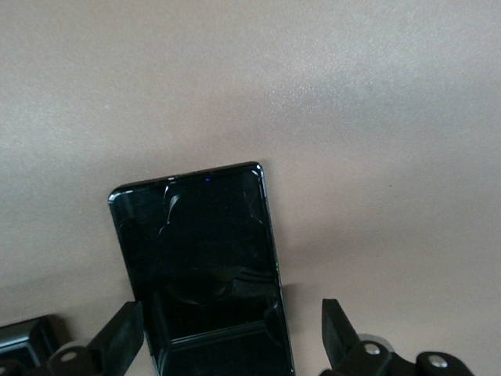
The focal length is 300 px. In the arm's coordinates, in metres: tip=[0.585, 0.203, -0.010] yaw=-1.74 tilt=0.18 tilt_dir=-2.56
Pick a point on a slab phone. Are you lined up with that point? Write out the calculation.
Slab phone: at (205, 262)
Going straight down, the gripper lands at: (233, 306)
Error right in the image ≈ -0.014 m
Error up in the image ≈ 0.032 m
Image right, in the arm's axes = (cos(yaw), sin(yaw)) = (cos(-1.74), sin(-1.74)) = (-0.168, -0.986)
Image up, in the arm's axes = (-sin(yaw), cos(yaw)) = (0.986, -0.168)
Move = error right × image right + error up × image up = -0.014 × (-0.168, -0.986) + 0.032 × (0.986, -0.168) = (0.034, 0.008) m
Target = tip + move = (0.585, 0.203) + (0.034, 0.008) = (0.619, 0.211) m
Length of the move = √(0.034² + 0.008²) = 0.035 m
Lined up (within 0.02 m)? 0.035 ≥ 0.02, so no
